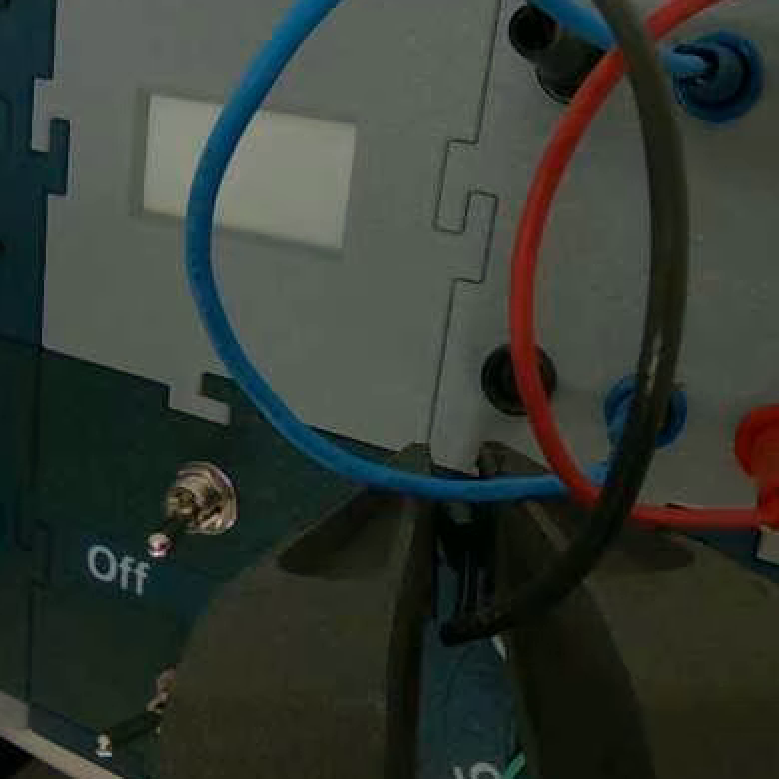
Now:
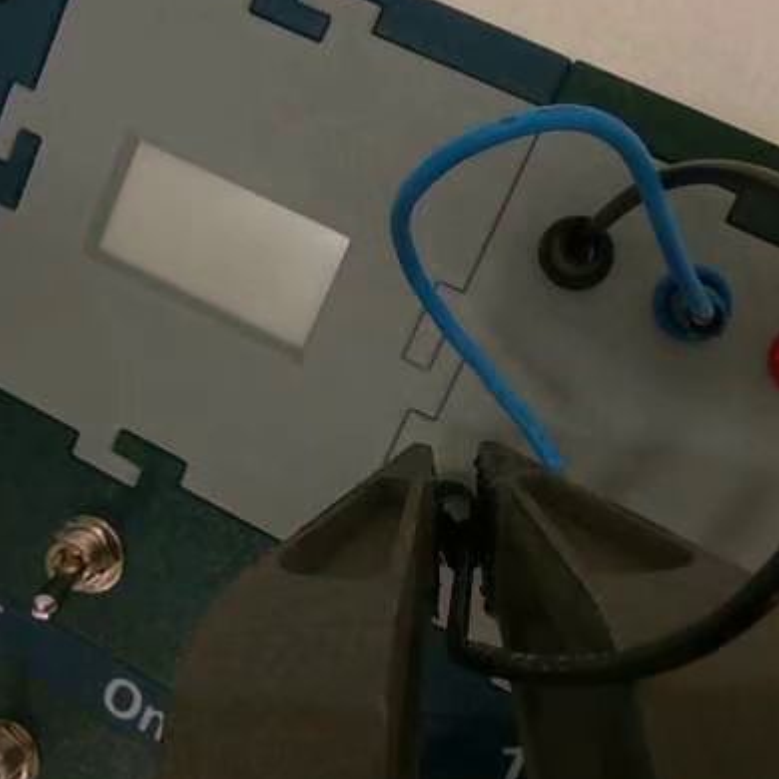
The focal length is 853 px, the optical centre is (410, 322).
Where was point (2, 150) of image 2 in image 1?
[42, 143]
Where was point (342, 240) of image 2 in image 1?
[350, 129]
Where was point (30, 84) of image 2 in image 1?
[48, 75]
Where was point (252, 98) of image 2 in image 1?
[232, 18]
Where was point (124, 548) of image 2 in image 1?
[233, 483]
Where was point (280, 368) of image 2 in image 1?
[325, 273]
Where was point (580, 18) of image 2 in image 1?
out of view
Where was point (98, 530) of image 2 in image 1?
[206, 472]
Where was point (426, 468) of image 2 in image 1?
on the gripper
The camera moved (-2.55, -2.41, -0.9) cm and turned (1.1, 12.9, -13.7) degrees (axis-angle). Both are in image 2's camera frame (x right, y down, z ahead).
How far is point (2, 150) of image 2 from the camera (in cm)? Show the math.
In image 1: (42, 143)
Lens distortion: small
With the camera's turn undone = (42, 143) rotated by (-1.1, -12.9, 13.7) degrees = (-149, 21)
Disparity in x = -149 - 2 = -151 px
Pixels from centre = -149 - 410 = -559 px
Depth = (focal length * move right - pixels from centre * move ahead) / disparity = (853 * (-2.55) - (-559) * (-0.9)) / (-151) = (-2175.15 - 503.1) / (-151) = -2678.25 / (-151) = 17.7 cm
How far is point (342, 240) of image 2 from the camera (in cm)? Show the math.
In image 1: (350, 129)
Lens distortion: small
With the camera's turn undone = (350, 129) rotated by (-1.1, -12.9, 13.7) degrees = (201, 107)
Disparity in x = 201 - 342 = -141 px
Pixels from centre = 201 - 410 = -209 px
Depth = (focal length * move right - pixels from centre * move ahead) / disparity = (853 * (-2.55) - (-209) * (-0.9)) / (-141) = (-2175.15 - 188.1) / (-141) = -2363.25 / (-141) = 16.8 cm
